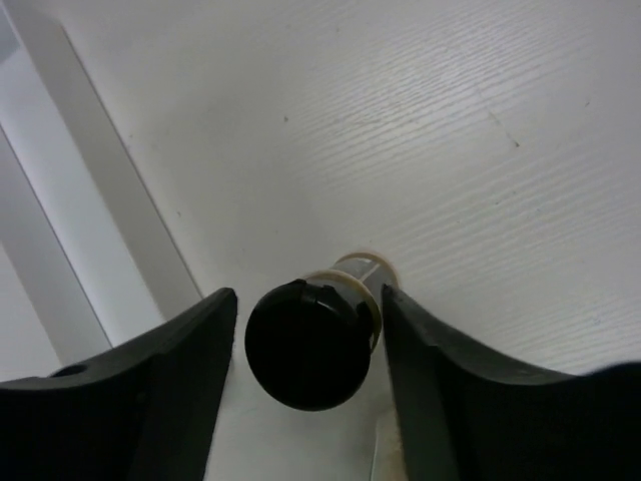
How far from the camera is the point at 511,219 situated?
0.659 feet

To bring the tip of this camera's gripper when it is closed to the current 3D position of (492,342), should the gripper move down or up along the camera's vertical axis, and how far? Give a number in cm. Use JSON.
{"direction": "down", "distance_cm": 3.2}

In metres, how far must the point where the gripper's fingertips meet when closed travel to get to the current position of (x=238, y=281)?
0.097

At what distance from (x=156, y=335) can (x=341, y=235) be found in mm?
137

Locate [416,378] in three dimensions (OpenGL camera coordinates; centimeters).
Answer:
(2.2, -3.2, -9.3)

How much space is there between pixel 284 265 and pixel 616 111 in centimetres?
18.4

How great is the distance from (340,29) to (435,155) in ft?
0.284

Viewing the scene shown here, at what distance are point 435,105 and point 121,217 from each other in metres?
0.178

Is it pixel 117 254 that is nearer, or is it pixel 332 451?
pixel 332 451

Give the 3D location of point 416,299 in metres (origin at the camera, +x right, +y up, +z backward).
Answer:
(0.050, -0.030, -0.213)

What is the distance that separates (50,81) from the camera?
0.719 feet

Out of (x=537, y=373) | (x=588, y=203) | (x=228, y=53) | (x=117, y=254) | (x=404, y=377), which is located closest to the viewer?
(x=537, y=373)

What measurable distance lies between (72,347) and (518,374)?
0.284m

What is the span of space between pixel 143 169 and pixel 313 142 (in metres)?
0.109

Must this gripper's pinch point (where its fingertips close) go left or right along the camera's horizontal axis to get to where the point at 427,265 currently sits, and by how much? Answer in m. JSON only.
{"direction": "right", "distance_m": 0.061}

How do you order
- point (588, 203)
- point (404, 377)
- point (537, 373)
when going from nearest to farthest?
point (537, 373) → point (404, 377) → point (588, 203)

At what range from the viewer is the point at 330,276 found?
14.3 cm

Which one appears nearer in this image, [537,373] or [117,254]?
[537,373]

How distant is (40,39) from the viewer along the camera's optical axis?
0.228 meters

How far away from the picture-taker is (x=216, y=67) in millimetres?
231

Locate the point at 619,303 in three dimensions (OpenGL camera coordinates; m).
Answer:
(0.146, -0.029, -0.192)

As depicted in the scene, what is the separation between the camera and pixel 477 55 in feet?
0.657

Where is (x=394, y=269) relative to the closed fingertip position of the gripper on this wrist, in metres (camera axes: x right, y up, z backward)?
(0.044, 0.005, -0.065)

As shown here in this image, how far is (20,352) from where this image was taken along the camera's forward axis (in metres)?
0.272

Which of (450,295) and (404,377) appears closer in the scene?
(404,377)

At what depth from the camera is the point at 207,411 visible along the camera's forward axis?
0.110 metres

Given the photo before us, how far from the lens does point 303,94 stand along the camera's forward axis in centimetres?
22.1
